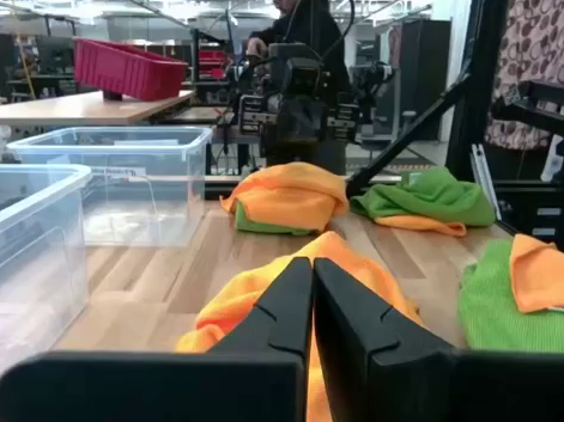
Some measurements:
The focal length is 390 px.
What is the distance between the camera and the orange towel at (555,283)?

365 millimeters

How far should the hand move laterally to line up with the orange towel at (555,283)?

right 251 millimeters

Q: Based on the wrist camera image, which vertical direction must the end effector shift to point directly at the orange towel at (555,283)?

down

